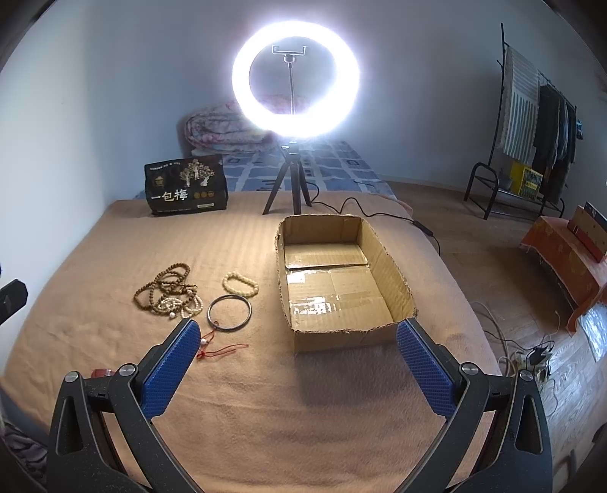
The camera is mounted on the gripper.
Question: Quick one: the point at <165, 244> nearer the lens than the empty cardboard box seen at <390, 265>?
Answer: No

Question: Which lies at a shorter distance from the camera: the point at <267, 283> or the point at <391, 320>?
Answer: The point at <391, 320>

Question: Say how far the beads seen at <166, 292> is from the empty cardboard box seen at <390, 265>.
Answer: Approx. 14.9 inches

